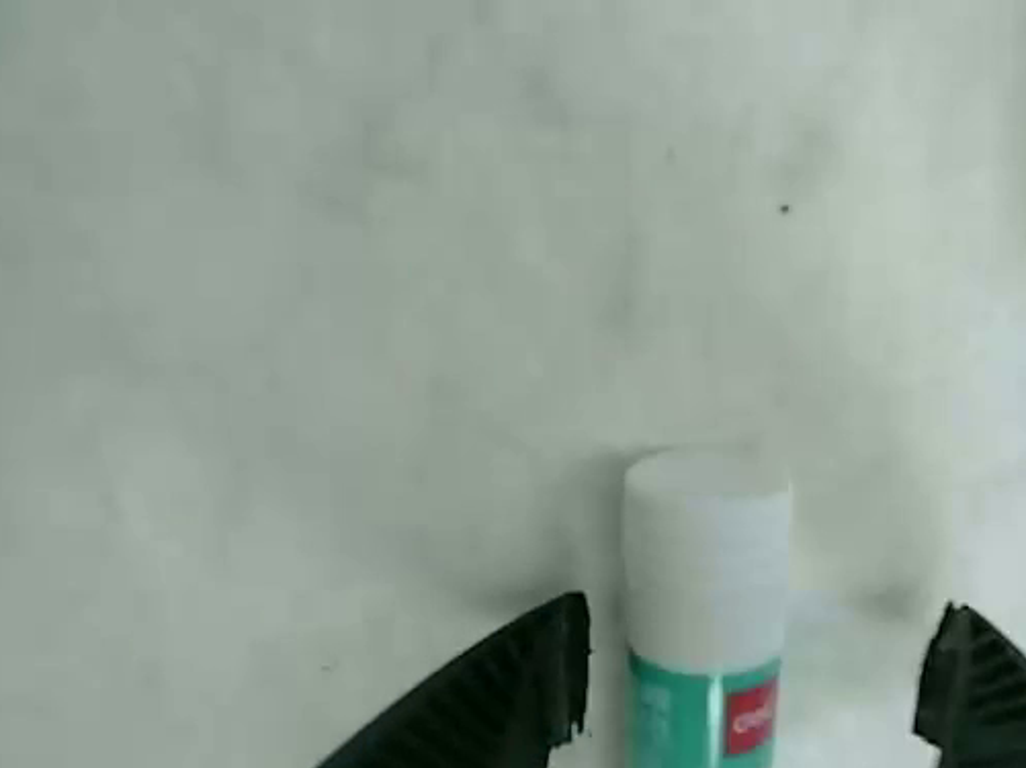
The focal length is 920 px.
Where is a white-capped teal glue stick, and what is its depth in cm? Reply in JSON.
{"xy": [709, 513], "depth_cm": 12.3}
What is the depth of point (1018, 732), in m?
0.10
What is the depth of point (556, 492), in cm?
14.1
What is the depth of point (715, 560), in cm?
12.5
